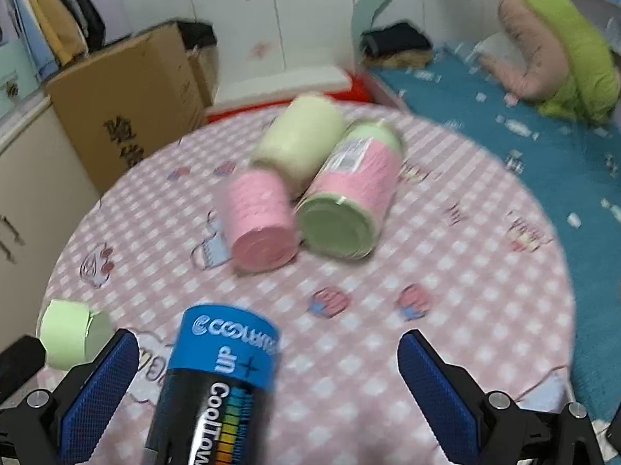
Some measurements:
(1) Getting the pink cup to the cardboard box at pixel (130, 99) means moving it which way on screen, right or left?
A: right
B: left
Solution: B
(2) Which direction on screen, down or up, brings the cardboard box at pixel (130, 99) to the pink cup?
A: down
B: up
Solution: A
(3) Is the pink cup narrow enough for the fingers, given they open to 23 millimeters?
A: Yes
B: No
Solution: B
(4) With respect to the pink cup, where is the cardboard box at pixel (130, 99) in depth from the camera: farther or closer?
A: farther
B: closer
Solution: A
